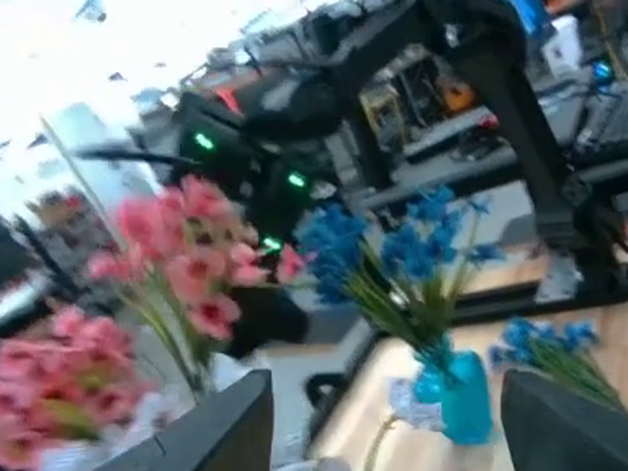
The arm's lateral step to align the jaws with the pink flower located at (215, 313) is 4 in to the left.
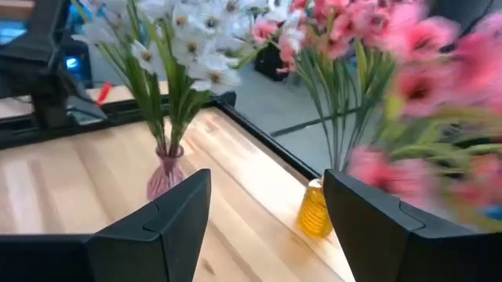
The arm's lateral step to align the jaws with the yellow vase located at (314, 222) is 4 in to the right.
